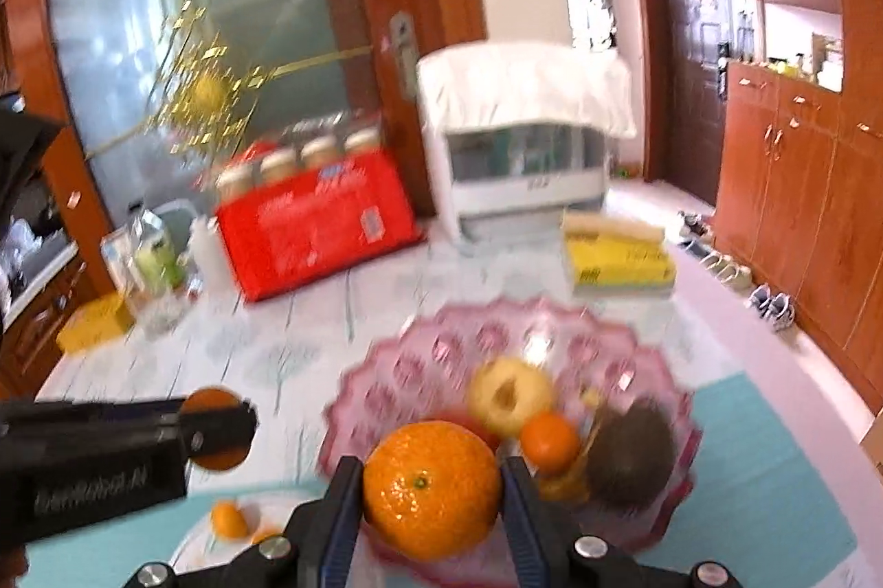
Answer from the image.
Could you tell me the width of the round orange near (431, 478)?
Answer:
37 mm.
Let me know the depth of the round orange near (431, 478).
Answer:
102 mm.
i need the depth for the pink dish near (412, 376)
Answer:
371 mm.
